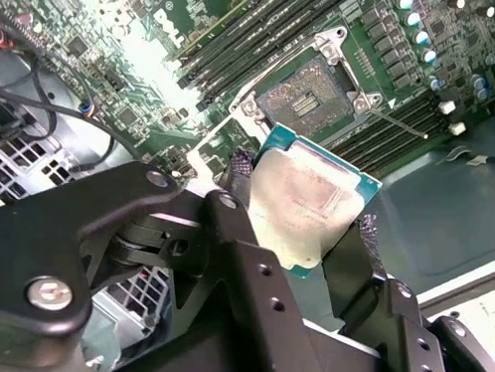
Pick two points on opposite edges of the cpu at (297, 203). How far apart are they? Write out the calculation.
Real span ≈ 4.2 cm
Opposite edges: (251, 175), (344, 232)
Span in the image = √((344 − 251)² + (232 − 175)²) = 109 px
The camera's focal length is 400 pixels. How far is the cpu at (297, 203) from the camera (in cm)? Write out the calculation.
Distance = focal length × real span / span in the image = 400 × 4.2 / 109 = 15.4 cm
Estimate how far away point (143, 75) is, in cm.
29.7
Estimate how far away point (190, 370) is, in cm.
6.5
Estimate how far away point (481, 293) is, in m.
0.212
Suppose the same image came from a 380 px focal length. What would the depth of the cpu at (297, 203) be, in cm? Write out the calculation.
Distance = focal length × real span / span in the image = 380 × 4.2 / 109 = 14.6 cm
